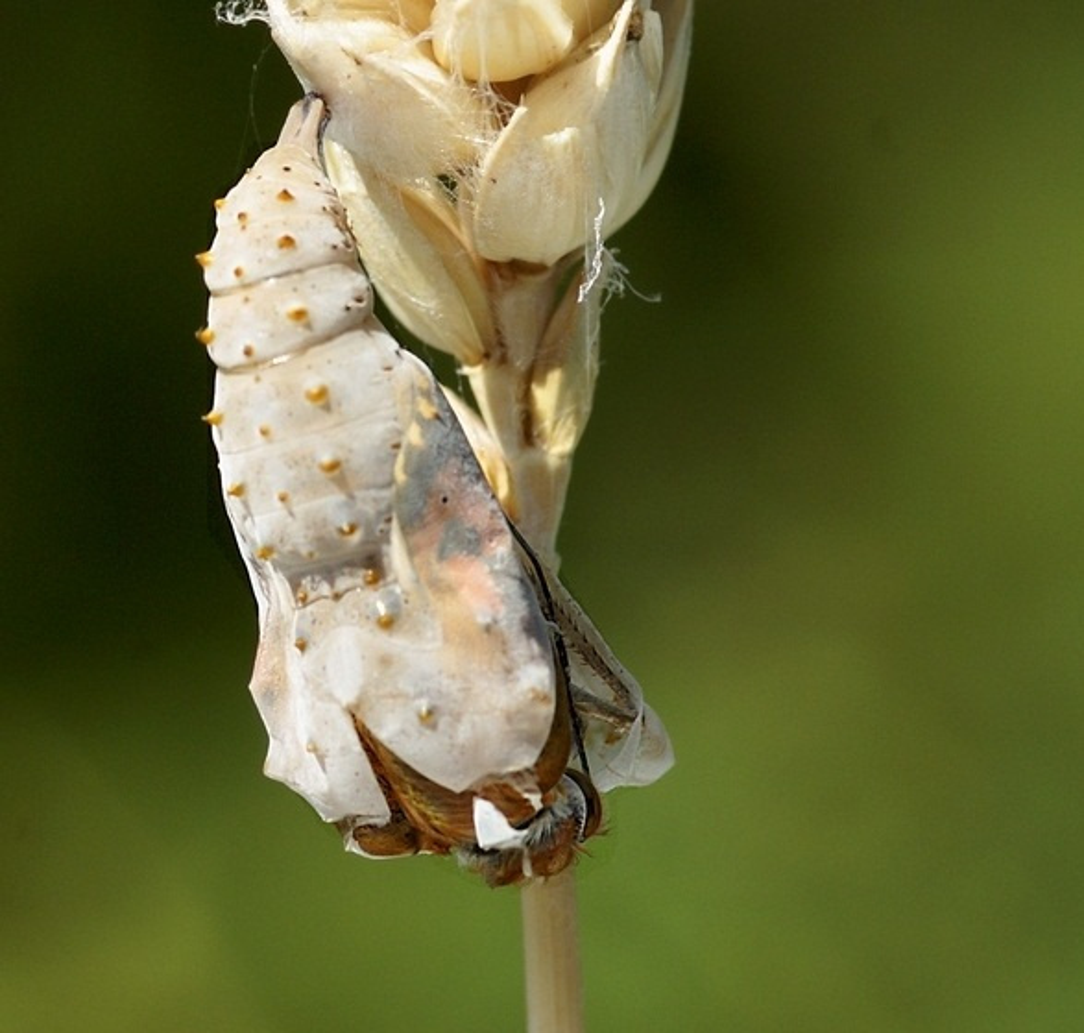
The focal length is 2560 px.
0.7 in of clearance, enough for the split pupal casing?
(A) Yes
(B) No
(A)
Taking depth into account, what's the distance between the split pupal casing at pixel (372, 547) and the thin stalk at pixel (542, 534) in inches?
0.3 in
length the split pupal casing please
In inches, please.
0.8 in
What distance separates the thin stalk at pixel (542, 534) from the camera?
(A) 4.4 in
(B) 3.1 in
(B)
